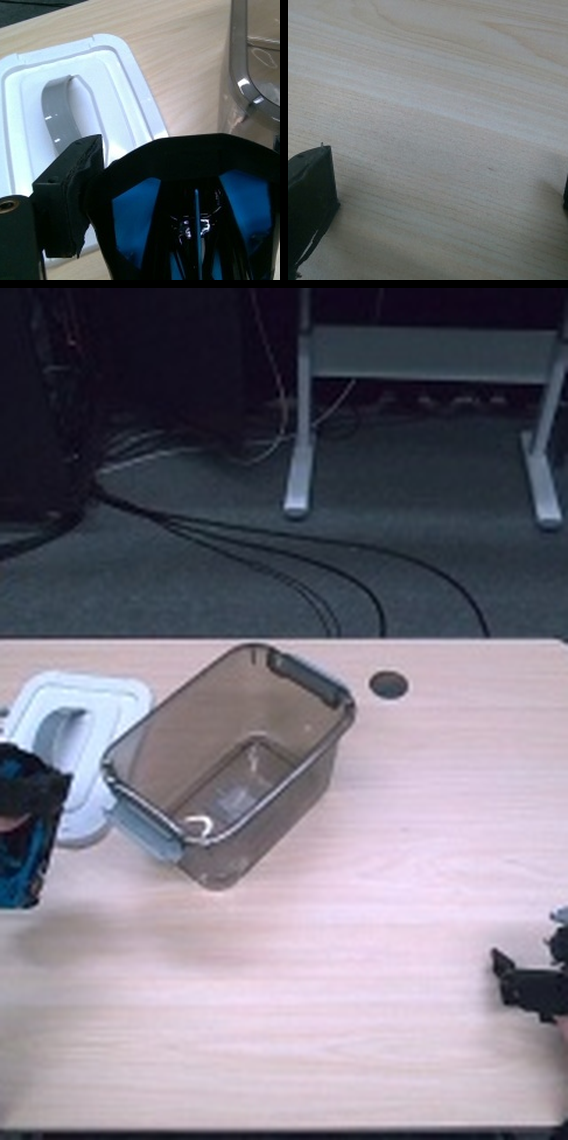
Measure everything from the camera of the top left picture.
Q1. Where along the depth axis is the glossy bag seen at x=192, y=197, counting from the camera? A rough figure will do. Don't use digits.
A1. Eighty millimetres.

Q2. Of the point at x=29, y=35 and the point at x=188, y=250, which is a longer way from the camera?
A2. The point at x=29, y=35.

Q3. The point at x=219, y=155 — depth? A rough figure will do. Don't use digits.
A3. Seventy-one millimetres.

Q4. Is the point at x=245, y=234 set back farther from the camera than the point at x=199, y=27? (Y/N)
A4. N.

